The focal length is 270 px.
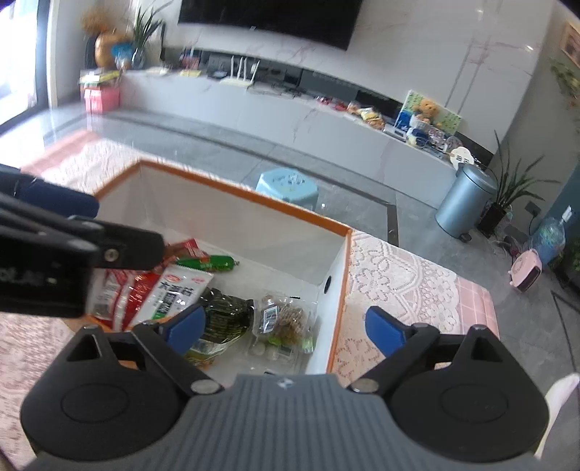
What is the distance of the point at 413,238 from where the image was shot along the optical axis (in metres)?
1.25

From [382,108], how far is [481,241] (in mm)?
1083

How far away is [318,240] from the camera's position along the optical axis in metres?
0.32

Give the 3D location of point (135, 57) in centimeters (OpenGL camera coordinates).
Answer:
(-112.3, 138.9, -139.9)

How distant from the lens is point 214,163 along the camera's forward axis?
1312 millimetres

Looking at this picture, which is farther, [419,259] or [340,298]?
[419,259]

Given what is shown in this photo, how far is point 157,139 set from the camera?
1.38 m

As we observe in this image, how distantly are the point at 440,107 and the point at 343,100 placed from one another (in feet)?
2.09

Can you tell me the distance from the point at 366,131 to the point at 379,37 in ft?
2.04

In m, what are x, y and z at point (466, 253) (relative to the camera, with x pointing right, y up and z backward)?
(1.016, -0.048, -1.296)

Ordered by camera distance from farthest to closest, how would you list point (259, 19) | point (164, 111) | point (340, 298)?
point (164, 111)
point (259, 19)
point (340, 298)

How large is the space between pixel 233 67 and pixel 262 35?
29.9cm

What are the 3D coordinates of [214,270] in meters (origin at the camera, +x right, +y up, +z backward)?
(-0.094, -0.033, -0.343)

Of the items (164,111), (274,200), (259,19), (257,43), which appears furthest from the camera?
(164,111)

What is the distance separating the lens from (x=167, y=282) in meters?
0.28

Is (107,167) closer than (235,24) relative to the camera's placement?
Yes

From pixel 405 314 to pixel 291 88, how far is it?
5.464 ft

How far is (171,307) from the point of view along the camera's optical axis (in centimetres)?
26.2

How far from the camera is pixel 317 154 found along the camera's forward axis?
61.86 inches

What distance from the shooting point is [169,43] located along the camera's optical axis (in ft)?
4.83

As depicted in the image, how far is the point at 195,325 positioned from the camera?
11.2cm

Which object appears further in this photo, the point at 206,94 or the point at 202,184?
the point at 206,94

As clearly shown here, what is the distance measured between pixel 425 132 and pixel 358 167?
490 millimetres
